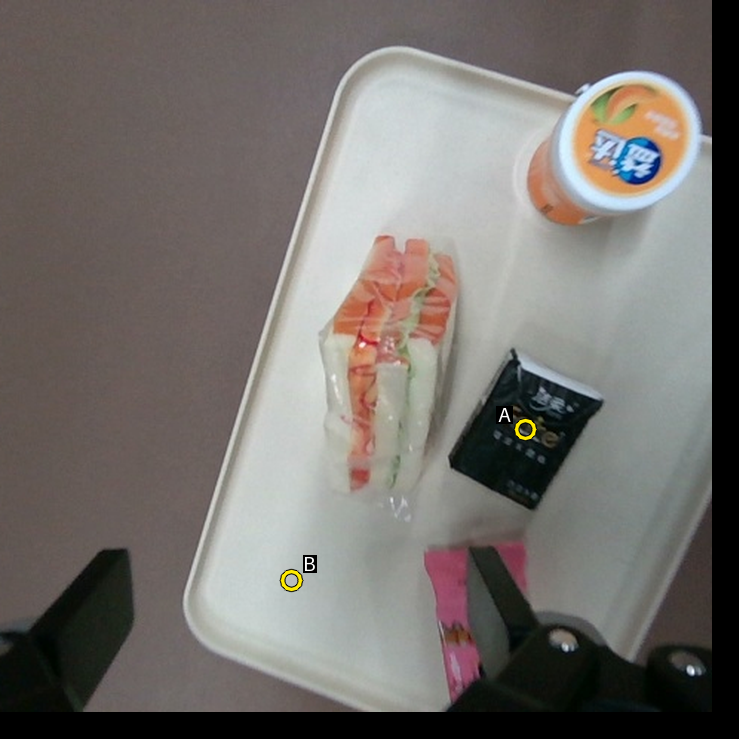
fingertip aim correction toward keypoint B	left 22 mm, down 115 mm
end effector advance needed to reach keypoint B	195 mm
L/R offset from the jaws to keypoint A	right 107 mm
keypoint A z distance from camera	301 mm
